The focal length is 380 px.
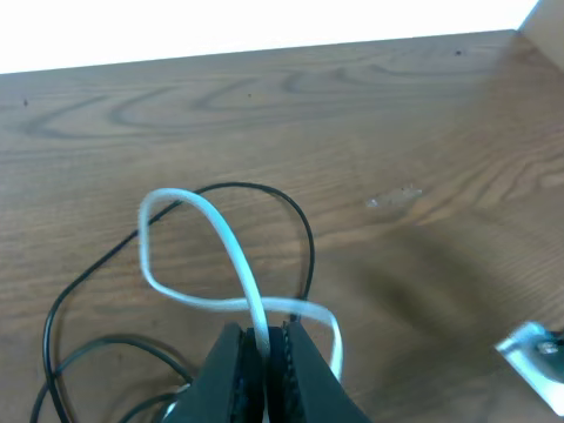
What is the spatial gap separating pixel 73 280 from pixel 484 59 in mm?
744

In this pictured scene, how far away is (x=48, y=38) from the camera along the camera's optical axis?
44.8 centimetres

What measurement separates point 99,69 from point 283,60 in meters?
0.263

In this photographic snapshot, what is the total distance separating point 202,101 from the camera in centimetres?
49.5

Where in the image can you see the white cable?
(240, 264)

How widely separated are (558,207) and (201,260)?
46.8 cm

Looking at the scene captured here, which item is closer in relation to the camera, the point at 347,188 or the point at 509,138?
the point at 347,188

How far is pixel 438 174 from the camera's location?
505mm

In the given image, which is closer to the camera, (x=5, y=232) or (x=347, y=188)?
(x=5, y=232)

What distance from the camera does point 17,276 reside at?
0.325 m

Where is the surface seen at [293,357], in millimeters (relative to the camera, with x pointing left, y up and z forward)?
(-2, -28, 72)

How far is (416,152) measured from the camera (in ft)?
1.707

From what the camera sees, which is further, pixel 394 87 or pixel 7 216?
pixel 394 87

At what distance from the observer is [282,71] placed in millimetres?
565

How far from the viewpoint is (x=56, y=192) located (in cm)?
37.9

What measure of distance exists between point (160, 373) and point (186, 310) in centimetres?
5.6

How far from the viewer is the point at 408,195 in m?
0.473

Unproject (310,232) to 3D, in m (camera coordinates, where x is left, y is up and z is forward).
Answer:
(-0.031, -0.022, 0.415)
